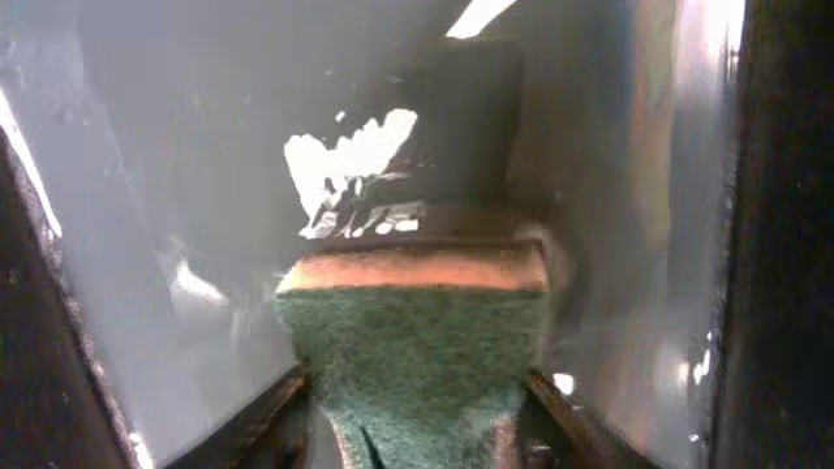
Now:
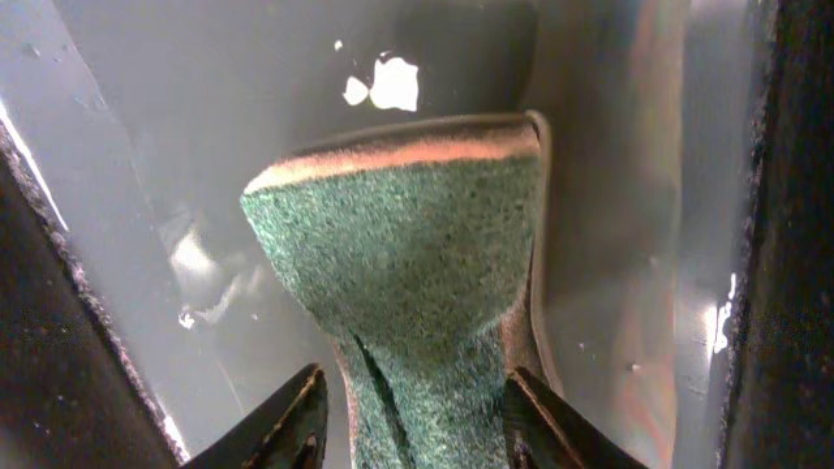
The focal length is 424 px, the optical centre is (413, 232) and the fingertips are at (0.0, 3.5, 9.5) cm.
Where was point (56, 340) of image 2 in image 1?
[42, 371]
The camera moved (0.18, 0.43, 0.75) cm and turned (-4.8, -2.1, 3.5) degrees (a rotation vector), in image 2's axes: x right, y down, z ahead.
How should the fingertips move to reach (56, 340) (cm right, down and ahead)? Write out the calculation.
Match in image 1: (42, 371)
Lens distortion: small
Corrected for the turn = (42, 371) rotated by (4.8, 2.1, -3.5) degrees = (85, 350)
Parallax in x = 85 - 56 = 29 px
Pixels from centre = 85 - 413 = -328 px
Depth = (focal length * move right - pixels from centre * move ahead) / parallax = (424 * 0.18 - (-328) * 0.75) / 29 = (76.32 - (-246)) / 29 = 322.32 / 29 = 11.1 cm
Right of the camera ~ -9.5 cm
Down from the camera ~ 2.9 cm
From the fingertips = (right, down, depth) - fingertips = (-9.5, 2.9, 11.1) - (0.0, 3.5, 9.5) = (-9.5, -0.6, 1.6) cm
Would the fingertips close on that exact spot? no
